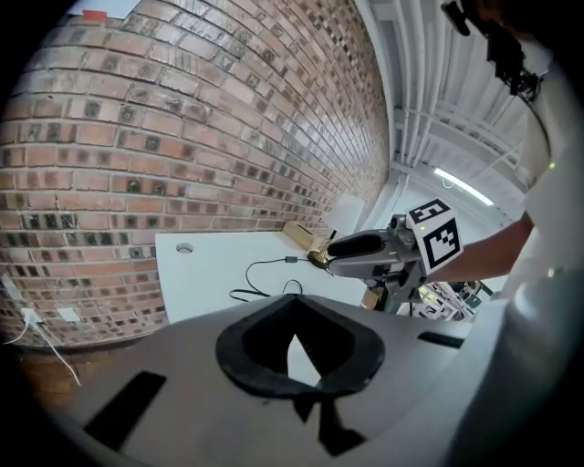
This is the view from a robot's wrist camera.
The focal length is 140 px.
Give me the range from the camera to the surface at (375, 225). It's about 3188 mm away.
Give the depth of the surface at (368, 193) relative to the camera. About 2112 mm from the camera.
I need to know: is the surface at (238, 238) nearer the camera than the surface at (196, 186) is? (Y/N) N
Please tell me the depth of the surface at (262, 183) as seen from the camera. 599 mm, roughly.
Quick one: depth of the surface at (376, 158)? The depth is 1566 mm.
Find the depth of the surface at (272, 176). The camera is 614 mm from the surface at (272, 176).
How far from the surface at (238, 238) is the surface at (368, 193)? Around 2244 mm.
